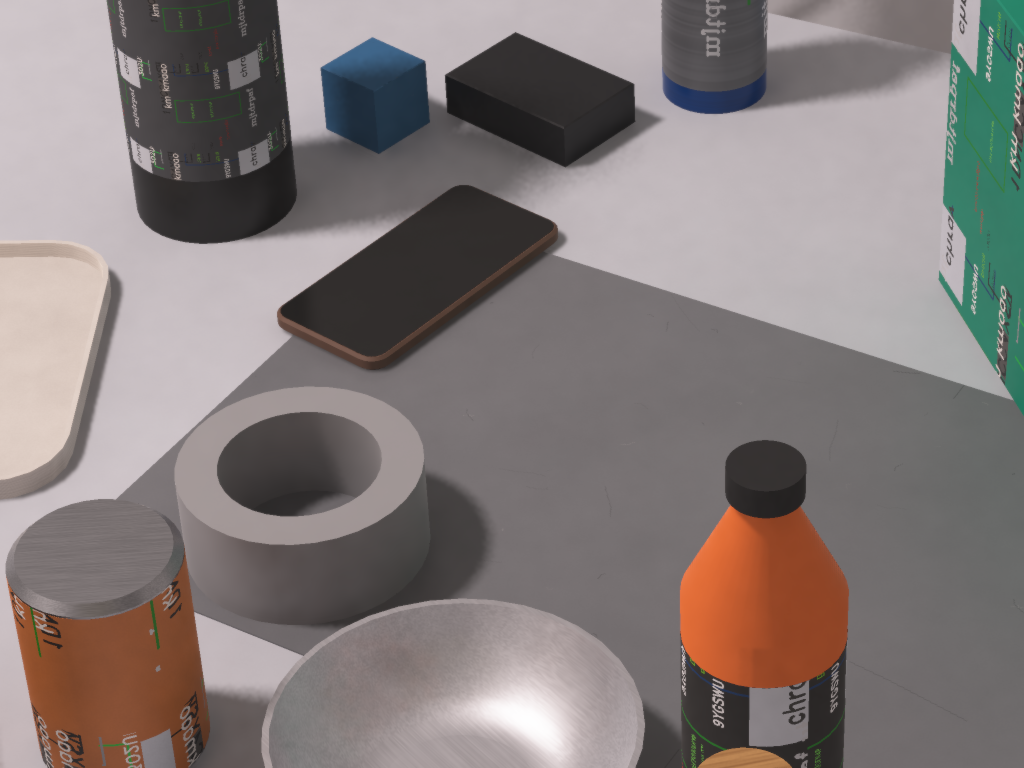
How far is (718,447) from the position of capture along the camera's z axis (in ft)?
4.708

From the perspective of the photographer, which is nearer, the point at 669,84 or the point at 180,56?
the point at 180,56

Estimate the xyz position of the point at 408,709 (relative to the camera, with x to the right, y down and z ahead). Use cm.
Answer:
(-4.5, 14.1, 128.8)

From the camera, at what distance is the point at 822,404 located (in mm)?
1458

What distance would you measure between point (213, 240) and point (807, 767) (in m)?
0.562

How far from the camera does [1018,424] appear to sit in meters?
1.439

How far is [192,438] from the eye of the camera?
4.531ft

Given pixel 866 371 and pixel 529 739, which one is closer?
pixel 529 739

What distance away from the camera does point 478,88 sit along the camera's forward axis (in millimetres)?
1655

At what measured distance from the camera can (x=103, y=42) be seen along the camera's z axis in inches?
69.43

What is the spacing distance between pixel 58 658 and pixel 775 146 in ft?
1.944

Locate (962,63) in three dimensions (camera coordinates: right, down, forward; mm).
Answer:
(218, -155, 1438)

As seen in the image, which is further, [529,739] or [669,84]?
[669,84]

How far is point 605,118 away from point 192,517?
41.8 cm

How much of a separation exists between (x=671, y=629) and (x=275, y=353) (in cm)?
29.0

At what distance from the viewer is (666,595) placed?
1.352 meters

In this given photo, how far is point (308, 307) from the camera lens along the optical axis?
1.527 meters

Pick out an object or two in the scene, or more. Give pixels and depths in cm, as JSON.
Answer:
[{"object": "cube", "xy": [375, 95], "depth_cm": 163.1}, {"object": "bottle", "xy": [764, 623], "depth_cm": 111.1}]
